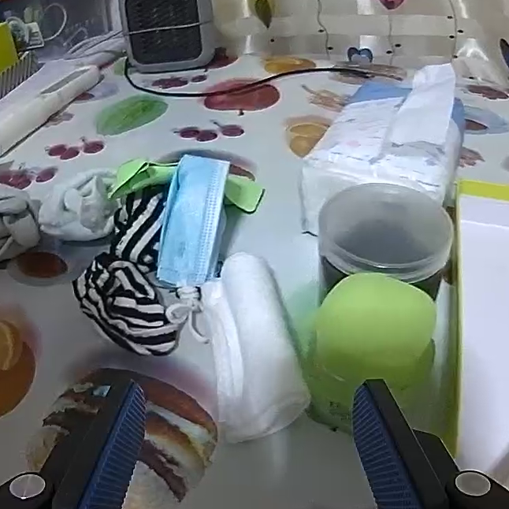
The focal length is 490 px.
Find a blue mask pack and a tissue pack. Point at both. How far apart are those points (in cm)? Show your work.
Blue mask pack: at (192, 221), depth ~ 28.8 cm
Tissue pack: at (394, 132), depth ~ 26.0 cm
Offset in the image plane ~ 12.7 cm
Depth offset = 28.8 - 26.0 = 2.8 cm
Distance = sqrt(offset in the image plane**2 + depth offset**2) = sqrt(12.7**2 + 2.8**2) = 13.0 cm
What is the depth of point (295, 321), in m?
0.272
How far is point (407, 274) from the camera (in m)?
0.213
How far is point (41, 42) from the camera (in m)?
0.733
